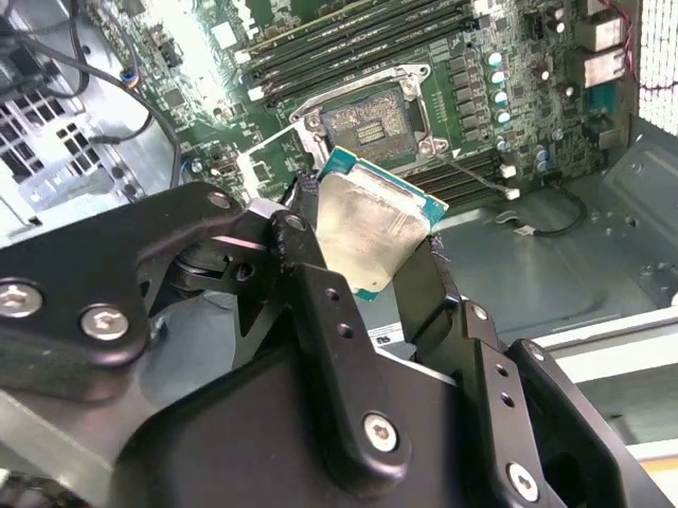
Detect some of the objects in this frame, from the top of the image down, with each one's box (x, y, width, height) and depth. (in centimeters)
green motherboard: [111, 0, 503, 207], 27.4 cm
black cable: [42, 0, 48, 99], 27.6 cm
red cable: [599, 0, 79, 92], 24.9 cm
black cable: [100, 3, 41, 78], 27.1 cm
black cable: [14, 35, 167, 152], 25.2 cm
metal CPU socket: [320, 89, 97, 74], 30.2 cm
black cable: [89, 111, 65, 34], 31.9 cm
black cable: [533, 186, 55, 52], 28.8 cm

